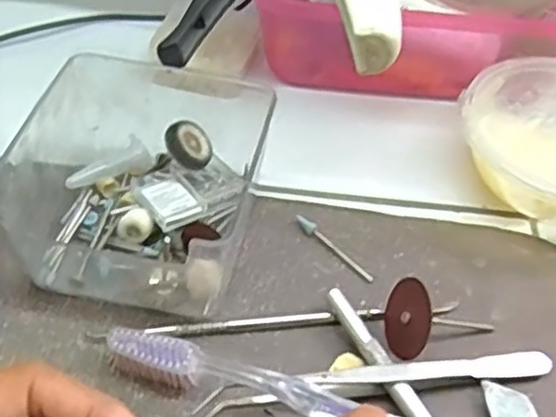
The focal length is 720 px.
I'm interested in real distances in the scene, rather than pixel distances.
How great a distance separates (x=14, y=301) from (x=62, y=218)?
0.141 feet

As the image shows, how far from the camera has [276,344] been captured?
12.05 inches

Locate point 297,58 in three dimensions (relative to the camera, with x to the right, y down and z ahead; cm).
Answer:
(1.2, -8.6, 41.6)

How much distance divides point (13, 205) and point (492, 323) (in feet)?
0.690

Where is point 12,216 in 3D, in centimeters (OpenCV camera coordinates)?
(-10.8, 0.3, 29.6)

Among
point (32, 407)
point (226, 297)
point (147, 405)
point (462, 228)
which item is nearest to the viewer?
point (32, 407)

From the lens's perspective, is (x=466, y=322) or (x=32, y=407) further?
(x=466, y=322)

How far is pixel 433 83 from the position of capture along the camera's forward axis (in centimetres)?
41.2

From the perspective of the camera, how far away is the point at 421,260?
340 mm

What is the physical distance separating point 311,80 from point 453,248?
0.440ft

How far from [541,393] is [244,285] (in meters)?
0.134

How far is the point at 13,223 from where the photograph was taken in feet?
0.972

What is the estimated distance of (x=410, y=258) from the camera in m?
0.340

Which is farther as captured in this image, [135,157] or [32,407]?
[135,157]

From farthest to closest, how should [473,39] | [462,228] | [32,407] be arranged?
[473,39] > [462,228] > [32,407]

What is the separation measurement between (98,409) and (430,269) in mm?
177

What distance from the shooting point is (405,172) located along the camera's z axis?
0.385 meters

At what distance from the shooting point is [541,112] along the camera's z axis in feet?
1.176

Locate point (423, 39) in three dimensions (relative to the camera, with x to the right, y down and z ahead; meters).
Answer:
(0.079, -0.092, 0.392)

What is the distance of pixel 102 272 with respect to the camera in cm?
30.9

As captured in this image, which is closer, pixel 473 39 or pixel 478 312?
pixel 478 312

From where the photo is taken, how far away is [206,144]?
33.8 cm

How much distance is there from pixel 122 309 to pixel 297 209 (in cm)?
9.7
